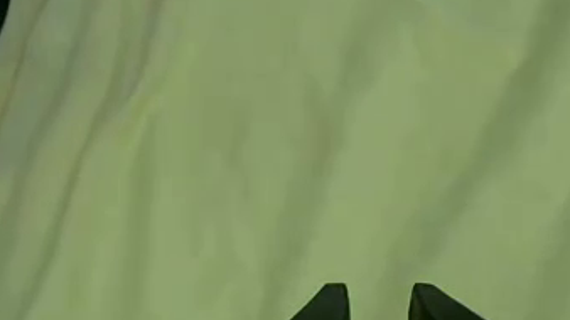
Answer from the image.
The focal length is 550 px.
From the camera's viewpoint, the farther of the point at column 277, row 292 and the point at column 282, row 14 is the point at column 282, row 14.
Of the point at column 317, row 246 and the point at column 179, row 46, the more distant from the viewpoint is the point at column 179, row 46.
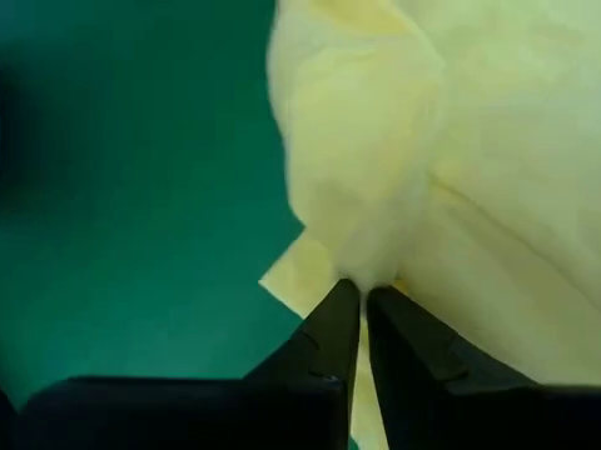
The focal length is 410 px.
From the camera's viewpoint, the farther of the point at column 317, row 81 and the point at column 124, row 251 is the point at column 124, row 251.
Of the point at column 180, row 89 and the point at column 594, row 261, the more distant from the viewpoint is the point at column 180, row 89.
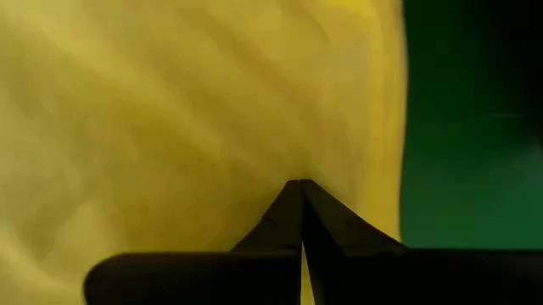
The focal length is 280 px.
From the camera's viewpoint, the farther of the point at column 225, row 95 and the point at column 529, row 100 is the point at column 529, row 100.
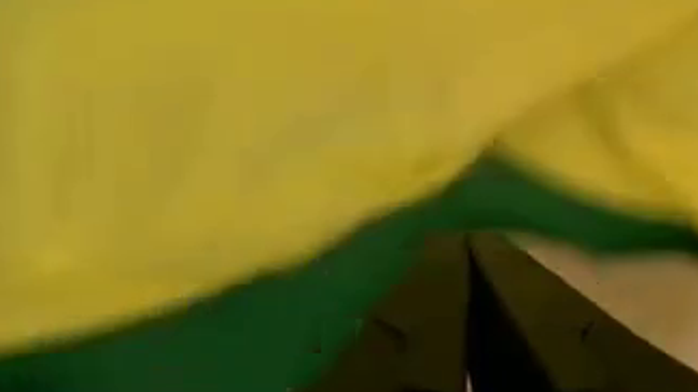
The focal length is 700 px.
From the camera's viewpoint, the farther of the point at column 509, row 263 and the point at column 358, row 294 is the point at column 358, row 294.
